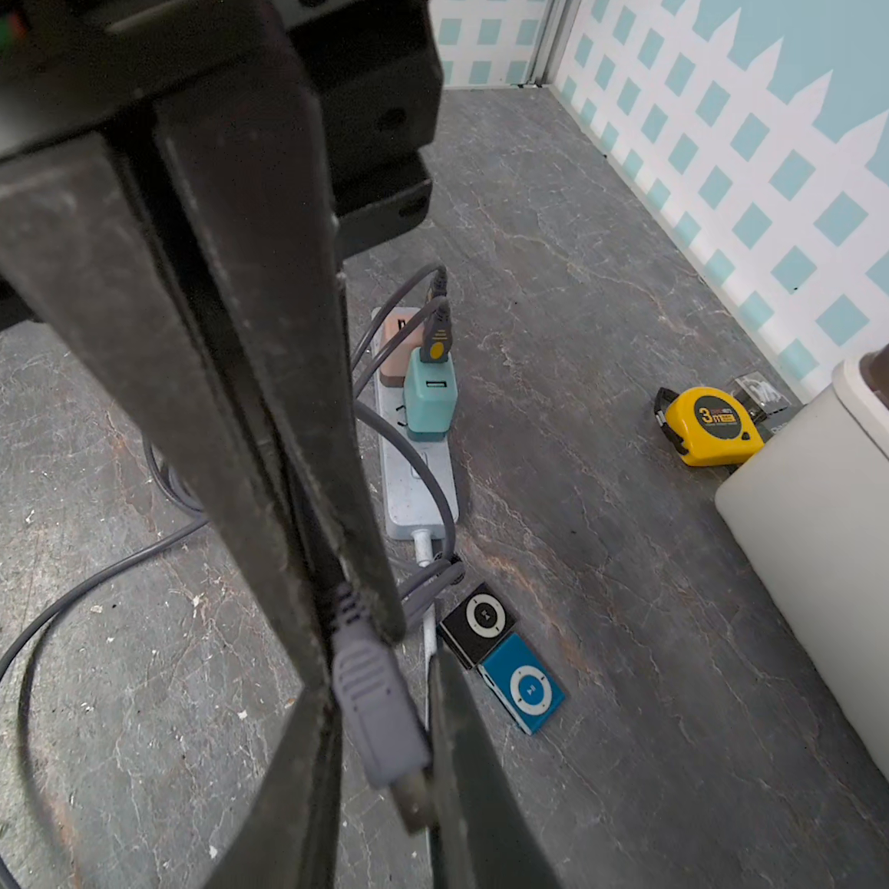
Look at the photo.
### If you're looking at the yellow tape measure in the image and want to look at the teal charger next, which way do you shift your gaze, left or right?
Left.

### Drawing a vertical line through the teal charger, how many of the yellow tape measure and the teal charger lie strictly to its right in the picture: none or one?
One.

